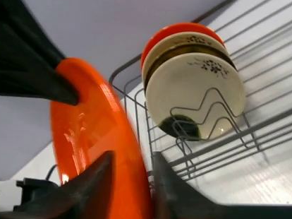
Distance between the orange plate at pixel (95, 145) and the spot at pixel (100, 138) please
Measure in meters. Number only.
0.011

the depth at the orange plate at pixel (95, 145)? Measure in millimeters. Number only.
201

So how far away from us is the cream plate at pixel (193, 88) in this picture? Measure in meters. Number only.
0.436

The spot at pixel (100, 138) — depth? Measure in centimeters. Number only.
19.2

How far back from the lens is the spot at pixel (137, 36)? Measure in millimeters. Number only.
651

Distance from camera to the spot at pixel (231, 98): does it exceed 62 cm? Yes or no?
no

